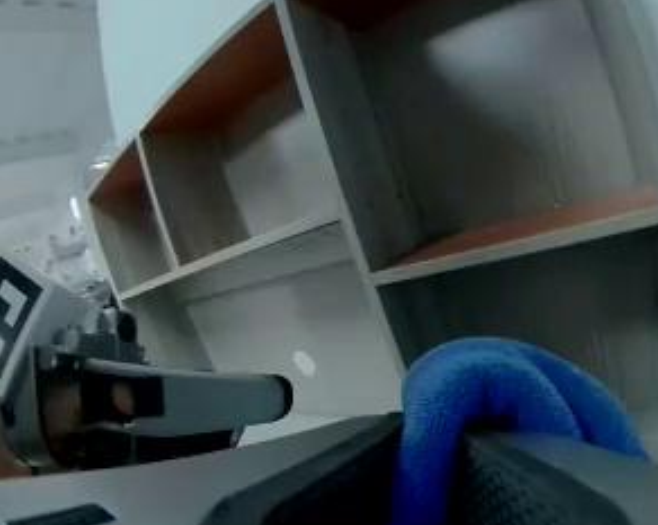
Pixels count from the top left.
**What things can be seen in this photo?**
There is a shelving unit with open compartments, a blue cloth, gripper jaws, and a grey and black mechanical device with a black-and-white marker beside it.

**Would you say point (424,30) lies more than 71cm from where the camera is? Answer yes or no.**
no

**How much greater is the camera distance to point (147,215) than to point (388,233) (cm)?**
about 44cm

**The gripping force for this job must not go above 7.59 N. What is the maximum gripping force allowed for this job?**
The maximum gripping force allowed is 7.59 N.

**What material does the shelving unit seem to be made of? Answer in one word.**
Wood

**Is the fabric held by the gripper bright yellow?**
No, the fabric held by the gripper is blue.

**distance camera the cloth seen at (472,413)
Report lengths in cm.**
about 9cm

